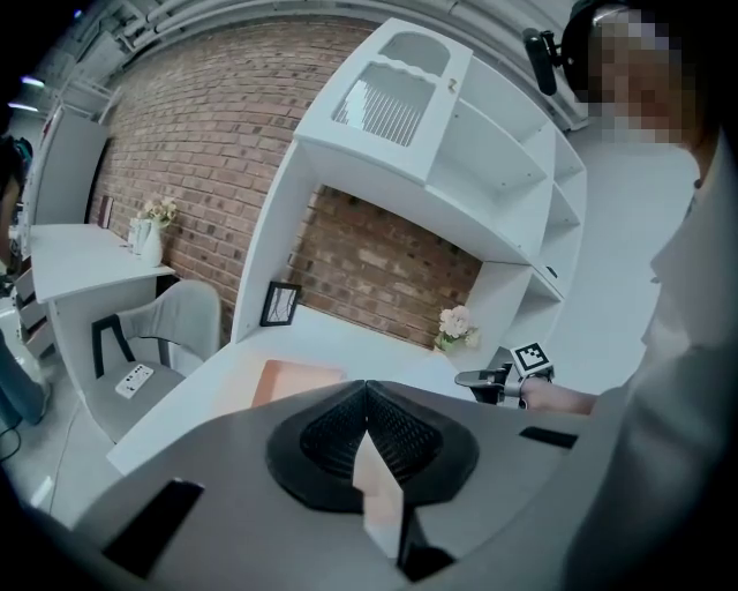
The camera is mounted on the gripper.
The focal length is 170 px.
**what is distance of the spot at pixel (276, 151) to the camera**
0.54 metres

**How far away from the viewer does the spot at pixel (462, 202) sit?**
0.57 metres

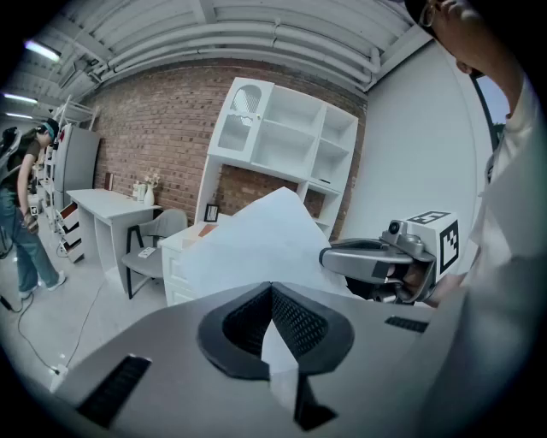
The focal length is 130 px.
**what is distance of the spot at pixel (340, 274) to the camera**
0.13 metres

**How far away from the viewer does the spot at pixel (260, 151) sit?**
1.02 metres

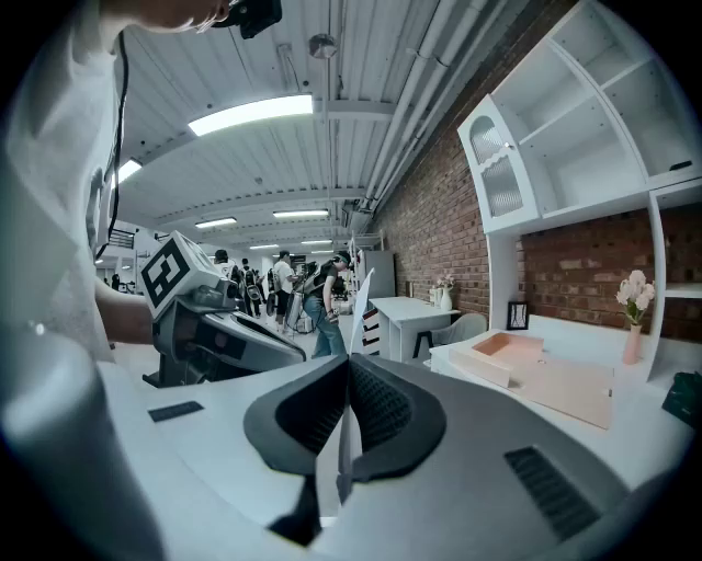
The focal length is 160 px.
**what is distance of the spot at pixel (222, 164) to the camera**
2.01 metres

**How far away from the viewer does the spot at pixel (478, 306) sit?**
1.08 metres

